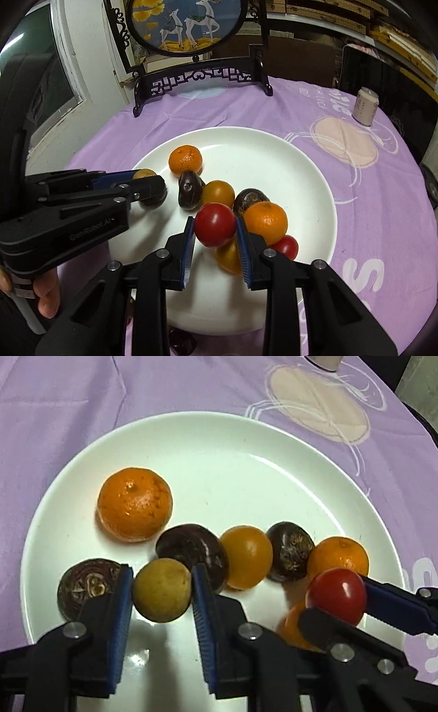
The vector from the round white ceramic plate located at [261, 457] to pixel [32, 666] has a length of 226 millimeters.
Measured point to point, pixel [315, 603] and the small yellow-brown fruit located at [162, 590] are 71 millimeters apart.
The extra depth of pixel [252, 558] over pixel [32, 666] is 116 millimeters.
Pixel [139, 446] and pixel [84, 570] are 101 millimeters apart.
